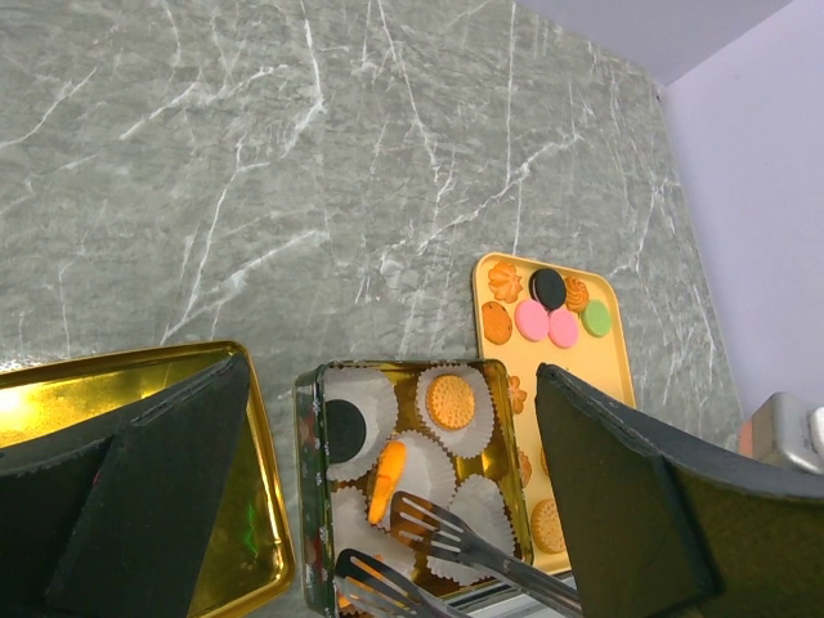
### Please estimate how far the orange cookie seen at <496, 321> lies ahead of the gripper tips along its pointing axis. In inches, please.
9.2 in

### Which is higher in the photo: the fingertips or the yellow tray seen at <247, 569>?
the fingertips

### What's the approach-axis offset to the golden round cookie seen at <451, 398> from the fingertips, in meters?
0.140 m

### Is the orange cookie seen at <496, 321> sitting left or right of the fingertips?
right

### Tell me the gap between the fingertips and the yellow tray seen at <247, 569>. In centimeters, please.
25.9 cm

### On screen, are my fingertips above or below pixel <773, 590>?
above

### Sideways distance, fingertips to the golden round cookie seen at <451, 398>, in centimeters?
right: 4.0 cm

